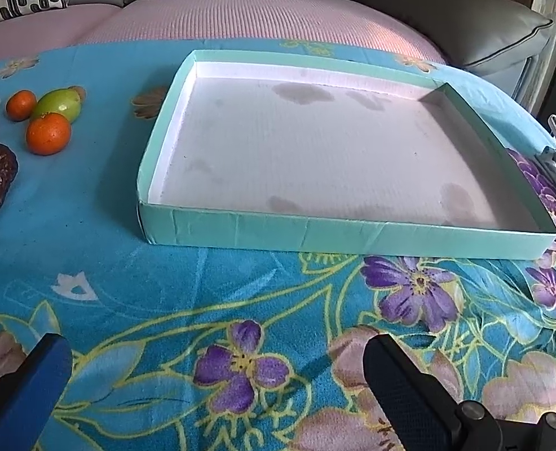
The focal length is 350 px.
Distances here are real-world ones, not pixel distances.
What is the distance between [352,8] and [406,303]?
73.7 cm

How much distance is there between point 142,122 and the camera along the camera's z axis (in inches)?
10.84

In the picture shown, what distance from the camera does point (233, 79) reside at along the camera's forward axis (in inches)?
13.29

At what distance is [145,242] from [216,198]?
5.4cm

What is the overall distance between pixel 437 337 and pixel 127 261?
174 millimetres

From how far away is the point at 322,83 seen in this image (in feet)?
1.153

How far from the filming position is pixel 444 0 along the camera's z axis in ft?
1.997

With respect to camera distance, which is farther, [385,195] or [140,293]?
[385,195]

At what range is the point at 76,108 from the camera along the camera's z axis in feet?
0.875

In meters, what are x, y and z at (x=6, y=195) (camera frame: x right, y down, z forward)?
(-0.197, -0.024, 0.196)

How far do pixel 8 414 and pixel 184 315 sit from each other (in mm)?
107

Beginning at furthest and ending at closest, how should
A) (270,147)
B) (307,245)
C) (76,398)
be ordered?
(270,147) → (307,245) → (76,398)

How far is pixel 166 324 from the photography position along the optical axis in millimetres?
152

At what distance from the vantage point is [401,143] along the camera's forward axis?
0.953 feet

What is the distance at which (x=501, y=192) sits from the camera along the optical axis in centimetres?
26.7

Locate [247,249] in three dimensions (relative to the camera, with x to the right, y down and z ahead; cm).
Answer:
(-1.7, 1.3, 19.0)

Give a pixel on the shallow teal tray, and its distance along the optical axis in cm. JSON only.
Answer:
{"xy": [329, 237], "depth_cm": 18.5}

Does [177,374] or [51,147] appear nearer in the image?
[177,374]
